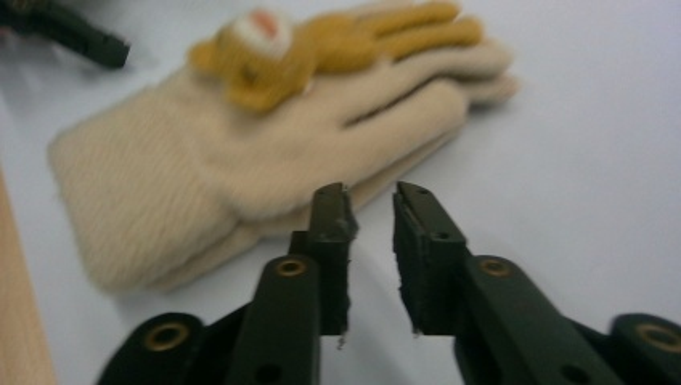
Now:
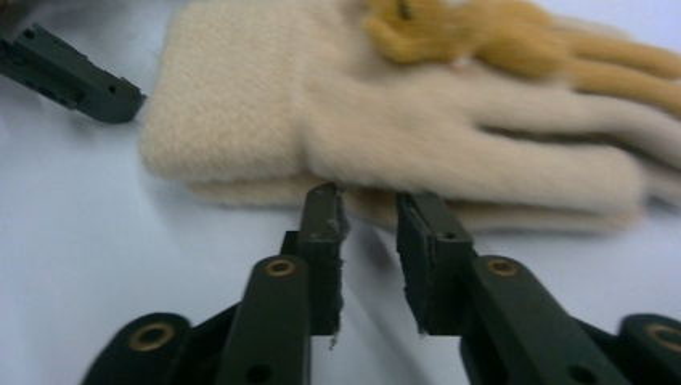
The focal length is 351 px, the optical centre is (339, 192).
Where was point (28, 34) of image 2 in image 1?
moved
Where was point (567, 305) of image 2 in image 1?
hidden
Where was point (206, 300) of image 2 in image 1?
hidden
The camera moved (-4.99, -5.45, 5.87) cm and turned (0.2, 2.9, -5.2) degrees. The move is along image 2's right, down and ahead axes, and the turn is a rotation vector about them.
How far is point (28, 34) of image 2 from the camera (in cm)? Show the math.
Match in image 1: it moved, so can't triangulate
Depth ≈ 11.7 cm
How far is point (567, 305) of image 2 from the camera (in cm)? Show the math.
Match in image 1: hidden, so can't triangulate
Depth ≈ 11.2 cm
